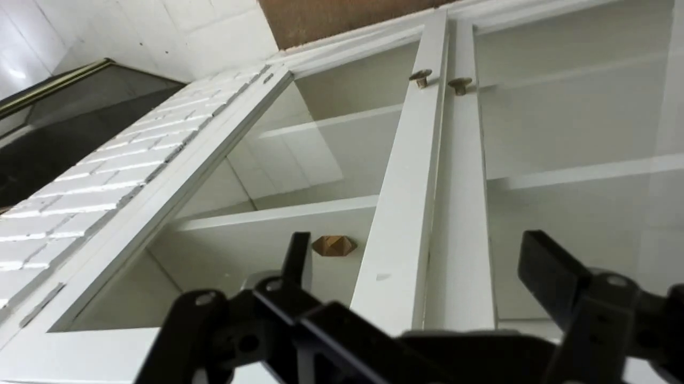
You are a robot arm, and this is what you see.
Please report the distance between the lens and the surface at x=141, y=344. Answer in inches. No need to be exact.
15 inches
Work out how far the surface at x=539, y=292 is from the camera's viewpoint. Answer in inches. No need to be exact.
6 inches
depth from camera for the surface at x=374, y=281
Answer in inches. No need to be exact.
13 inches
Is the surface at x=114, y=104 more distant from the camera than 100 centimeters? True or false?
true
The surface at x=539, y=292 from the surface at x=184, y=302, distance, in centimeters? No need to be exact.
12 centimeters
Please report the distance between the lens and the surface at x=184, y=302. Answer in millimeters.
107 millimeters
